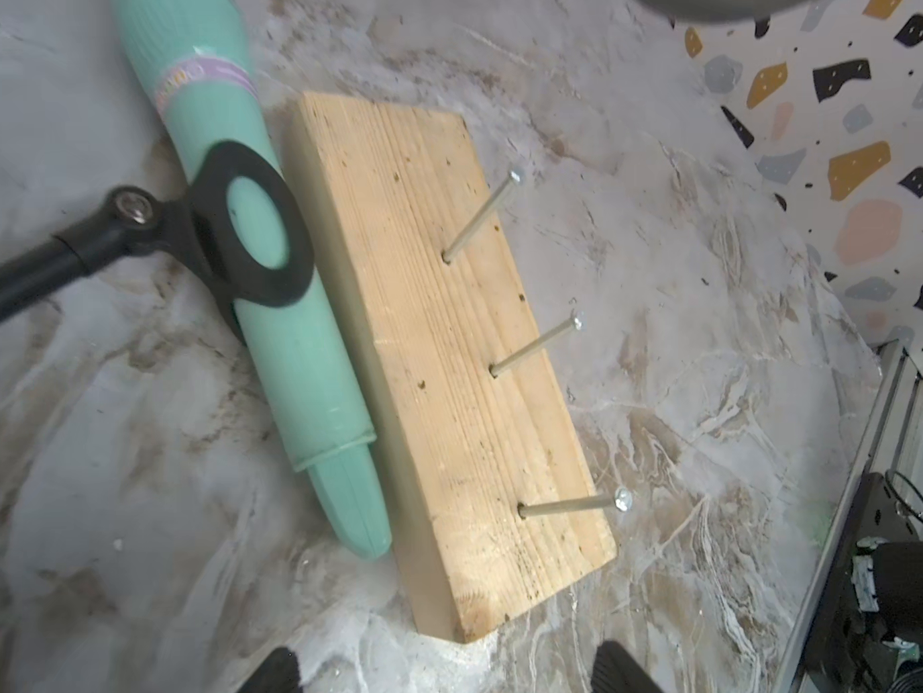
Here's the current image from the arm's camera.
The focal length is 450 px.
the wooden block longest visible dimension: 20.0 cm.
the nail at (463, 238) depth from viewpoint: 18.3 cm.
